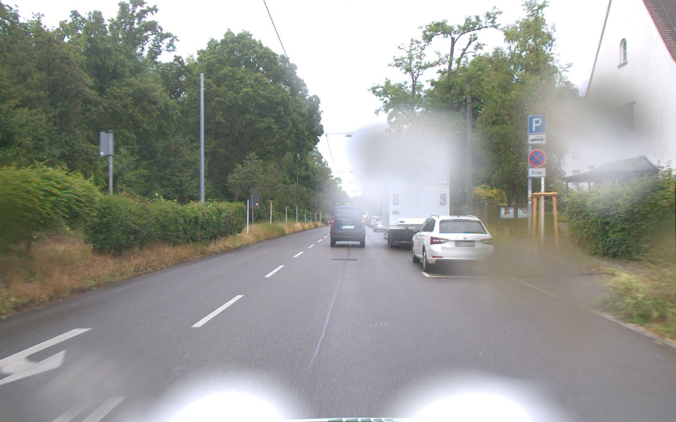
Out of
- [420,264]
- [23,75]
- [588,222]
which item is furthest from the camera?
[23,75]

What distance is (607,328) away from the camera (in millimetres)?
7592

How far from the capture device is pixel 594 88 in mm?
33315

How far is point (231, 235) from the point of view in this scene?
86.2 ft

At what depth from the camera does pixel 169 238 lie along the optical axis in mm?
18352

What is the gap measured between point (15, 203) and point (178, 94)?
141 feet

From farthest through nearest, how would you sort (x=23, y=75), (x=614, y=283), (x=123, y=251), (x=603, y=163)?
1. (x=603, y=163)
2. (x=23, y=75)
3. (x=123, y=251)
4. (x=614, y=283)

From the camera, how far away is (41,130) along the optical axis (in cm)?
2241

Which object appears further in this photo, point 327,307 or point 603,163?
point 603,163

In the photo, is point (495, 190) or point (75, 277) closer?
point (75, 277)

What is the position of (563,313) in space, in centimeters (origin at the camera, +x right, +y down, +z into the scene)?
(344, 158, 890)

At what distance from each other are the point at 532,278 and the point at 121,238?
1011cm

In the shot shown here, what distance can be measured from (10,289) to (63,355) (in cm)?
411

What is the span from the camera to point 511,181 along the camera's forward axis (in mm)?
37653

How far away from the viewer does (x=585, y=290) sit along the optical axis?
433 inches

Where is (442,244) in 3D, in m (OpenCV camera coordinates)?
(2.50, 0.89, 14.48)

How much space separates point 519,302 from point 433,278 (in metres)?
4.19

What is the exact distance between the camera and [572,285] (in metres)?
11.8

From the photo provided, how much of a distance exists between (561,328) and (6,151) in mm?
18398

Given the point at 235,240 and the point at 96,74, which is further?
the point at 96,74

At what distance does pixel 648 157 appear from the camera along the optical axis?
27251 mm

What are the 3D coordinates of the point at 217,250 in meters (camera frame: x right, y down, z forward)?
(-5.03, 1.64, 22.66)

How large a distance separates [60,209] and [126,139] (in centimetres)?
2634
